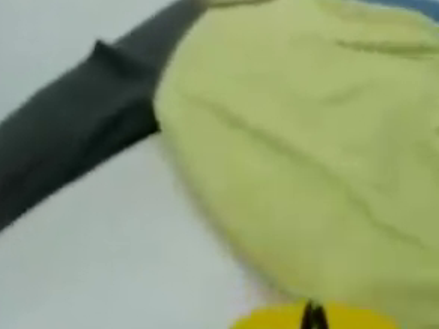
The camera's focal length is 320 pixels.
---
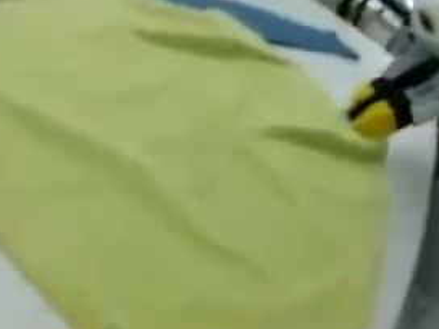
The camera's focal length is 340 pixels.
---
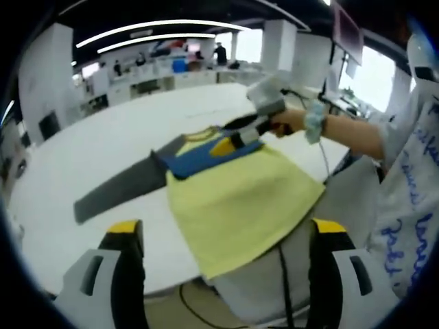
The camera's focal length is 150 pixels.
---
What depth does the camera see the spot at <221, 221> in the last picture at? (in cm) 27.4
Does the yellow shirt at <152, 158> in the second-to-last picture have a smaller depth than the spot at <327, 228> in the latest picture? No
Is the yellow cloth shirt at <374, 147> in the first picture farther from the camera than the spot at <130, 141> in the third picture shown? No
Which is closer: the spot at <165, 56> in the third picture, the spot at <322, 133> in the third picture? spot at <322, 133> in the third picture
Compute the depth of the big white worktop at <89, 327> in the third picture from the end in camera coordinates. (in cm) 14.0
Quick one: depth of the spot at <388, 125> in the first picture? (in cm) 19.6
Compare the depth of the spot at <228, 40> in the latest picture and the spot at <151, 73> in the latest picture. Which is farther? spot at <228, 40> in the latest picture
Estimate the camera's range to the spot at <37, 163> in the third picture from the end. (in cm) 21.2
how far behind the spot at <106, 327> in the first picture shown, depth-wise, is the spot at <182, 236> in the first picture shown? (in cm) 2.8
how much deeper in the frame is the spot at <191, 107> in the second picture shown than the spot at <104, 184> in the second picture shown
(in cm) 7.4
